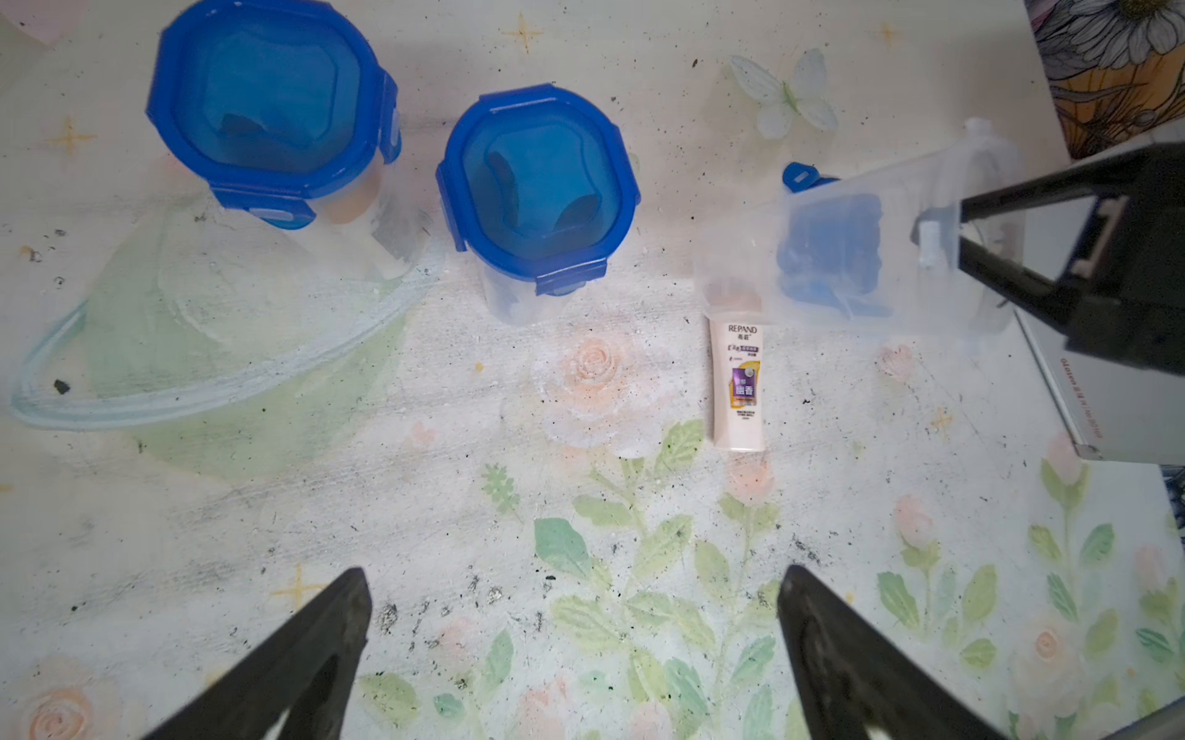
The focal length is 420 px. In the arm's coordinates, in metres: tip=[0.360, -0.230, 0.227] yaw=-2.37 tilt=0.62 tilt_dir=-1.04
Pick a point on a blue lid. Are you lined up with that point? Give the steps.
Blue lid: at (537, 183)
Spot straight below the gripper: (530, 472)
Error right in the picture ≈ -0.007 m
Error up in the picture ≈ 0.134 m
Picture right, in the arm's axes = (cos(yaw), sin(yaw)) = (cos(-2.37), sin(-2.37)) = (-0.717, -0.697)
Picture up, in the arm's axes = (-sin(yaw), cos(yaw)) = (0.697, -0.717)
Move = error right × picture right + error up × picture up = -0.007 × (-0.717, -0.697) + 0.134 × (0.697, -0.717) = (0.098, -0.091) m
Goal = tip + move = (0.360, -0.230) + (0.098, -0.091) = (0.458, -0.321) m
Length of the move = √(0.098² + (-0.091)²) = 0.134 m
Lined up (within 0.02 m)? 0.134 ≥ 0.02, so no
